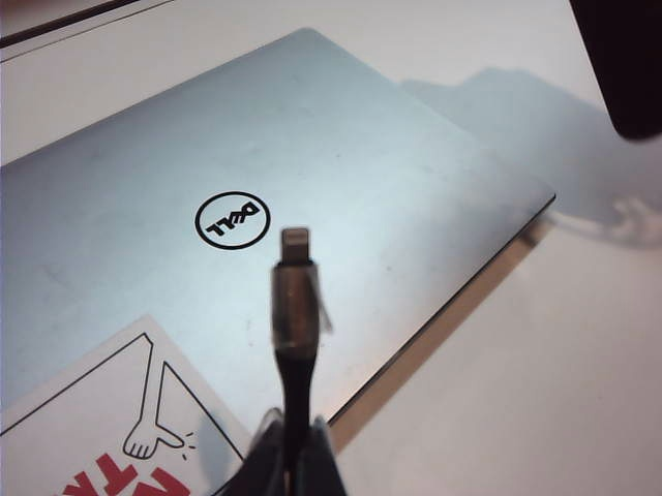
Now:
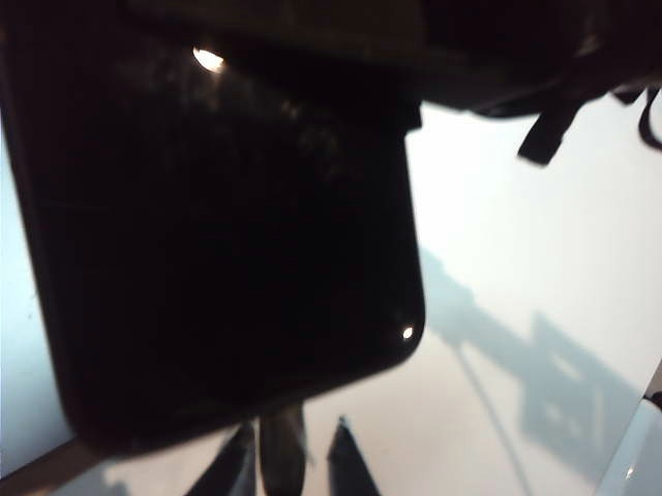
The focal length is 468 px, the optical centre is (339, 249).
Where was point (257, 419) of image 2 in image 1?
on the gripper
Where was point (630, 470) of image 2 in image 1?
out of view
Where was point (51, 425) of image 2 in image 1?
hidden
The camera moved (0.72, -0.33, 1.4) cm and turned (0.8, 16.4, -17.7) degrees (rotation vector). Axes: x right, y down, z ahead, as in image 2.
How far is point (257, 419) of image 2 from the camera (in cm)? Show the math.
Match in image 1: it moves with the camera, so can't triangulate
Estimated depth ≈ 9.3 cm
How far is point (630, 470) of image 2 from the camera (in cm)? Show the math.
Match in image 1: out of view, so can't triangulate
Estimated depth ≈ 33.0 cm
